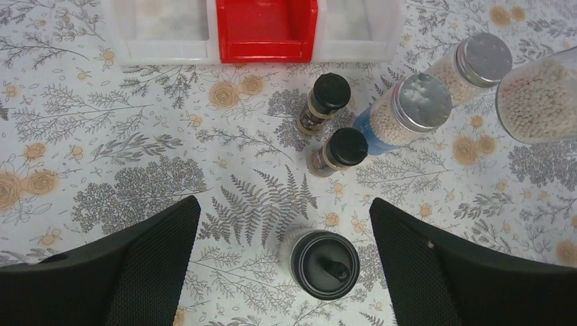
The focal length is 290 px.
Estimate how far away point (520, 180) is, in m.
0.452
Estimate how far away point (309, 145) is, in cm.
40.4
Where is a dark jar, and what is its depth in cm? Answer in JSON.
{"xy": [329, 95], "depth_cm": 30.6}
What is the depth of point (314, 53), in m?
0.388
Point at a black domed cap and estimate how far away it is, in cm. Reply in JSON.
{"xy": [347, 145], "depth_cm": 29.9}
